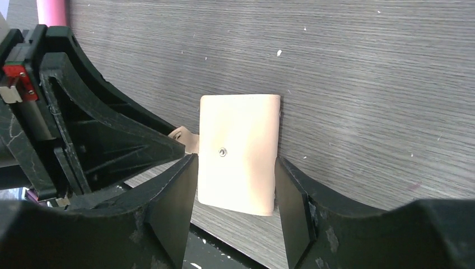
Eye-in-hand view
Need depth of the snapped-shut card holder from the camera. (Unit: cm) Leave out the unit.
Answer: 21.7
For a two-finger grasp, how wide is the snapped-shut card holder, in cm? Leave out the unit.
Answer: 7.4
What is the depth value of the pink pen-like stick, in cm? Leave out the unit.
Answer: 34.8
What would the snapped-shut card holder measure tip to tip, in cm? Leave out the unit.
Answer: 10.5
